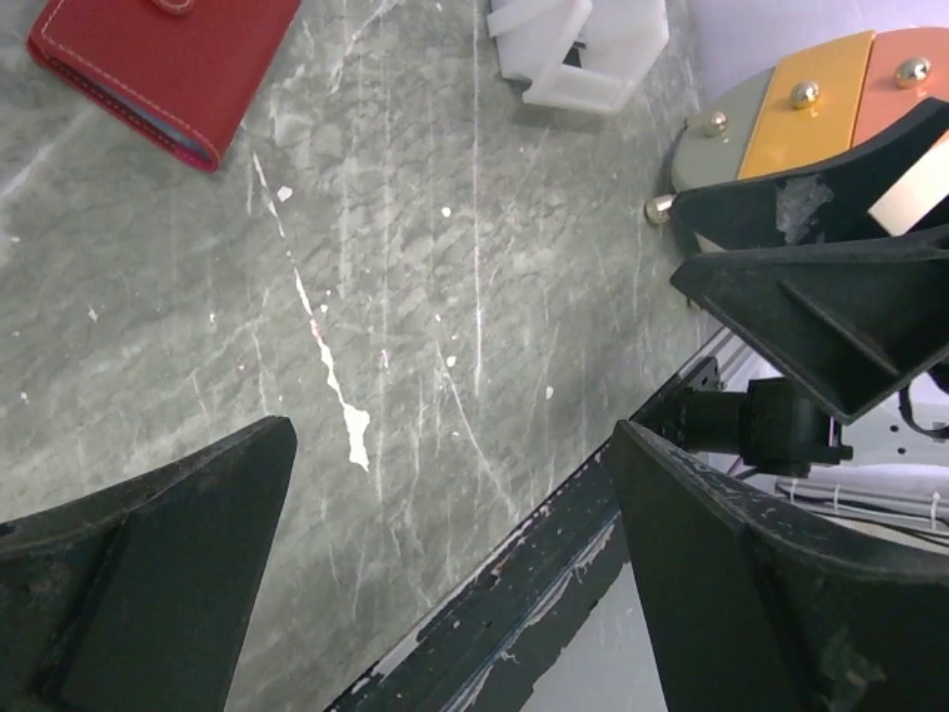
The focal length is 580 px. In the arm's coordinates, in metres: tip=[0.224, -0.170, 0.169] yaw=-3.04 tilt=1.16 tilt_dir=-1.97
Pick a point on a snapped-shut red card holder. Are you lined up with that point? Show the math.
Snapped-shut red card holder: pixel (175, 67)
Where the gripper would land if lowered straight down: (215, 417)
Gap right in the picture ≈ -0.031 m
Gap up in the picture ≈ 0.141 m
Picture right, in the arm's axes = (cos(yaw), sin(yaw)) = (cos(-3.04), sin(-3.04)) = (-0.995, -0.101)
Picture up, in the arm's axes = (-sin(yaw), cos(yaw)) = (0.101, -0.995)
Move = gap right × picture right + gap up × picture up = -0.031 × (-0.995, -0.101) + 0.141 × (0.101, -0.995) = (0.045, -0.137) m
New position = tip + move = (0.224, -0.170) + (0.045, -0.137) = (0.269, -0.307) m
Distance to move = √(0.045² + (-0.137)²) = 0.144 m
Lined up (within 0.02 m)? 0.144 ≥ 0.02, so no
